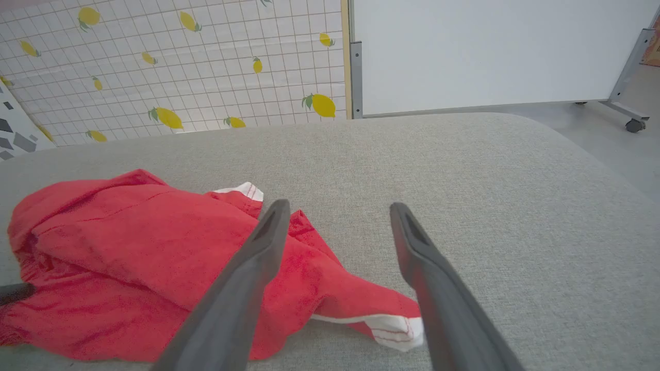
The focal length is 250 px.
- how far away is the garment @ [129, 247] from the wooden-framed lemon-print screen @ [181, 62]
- 34.3 inches
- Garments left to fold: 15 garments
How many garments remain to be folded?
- 15 garments
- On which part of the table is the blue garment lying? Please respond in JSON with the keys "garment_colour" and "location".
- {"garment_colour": "red, not blue", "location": "left and centre foreground of the table"}
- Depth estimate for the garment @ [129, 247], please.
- 7.3 inches
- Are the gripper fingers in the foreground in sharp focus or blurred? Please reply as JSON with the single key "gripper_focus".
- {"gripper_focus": "blurred"}
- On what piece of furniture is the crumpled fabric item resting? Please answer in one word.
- Table
